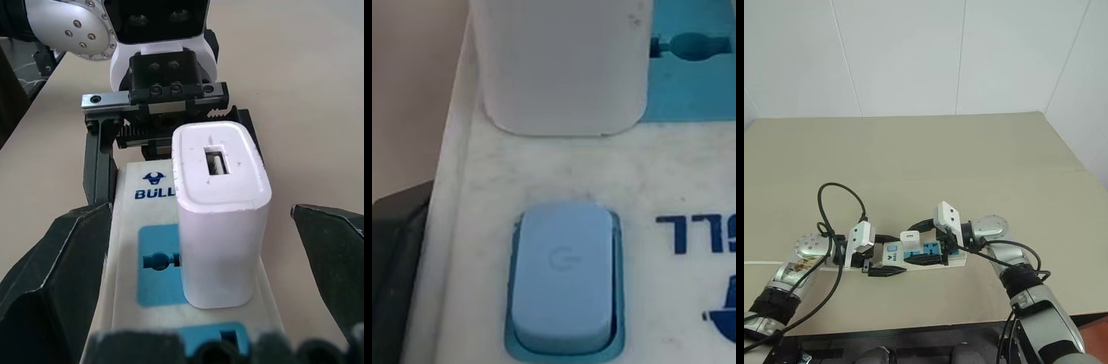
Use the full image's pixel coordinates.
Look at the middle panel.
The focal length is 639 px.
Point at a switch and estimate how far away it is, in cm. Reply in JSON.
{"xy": [565, 284], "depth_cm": 7.1}
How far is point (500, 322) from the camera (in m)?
0.071
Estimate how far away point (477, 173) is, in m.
0.086
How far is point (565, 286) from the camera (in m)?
0.071
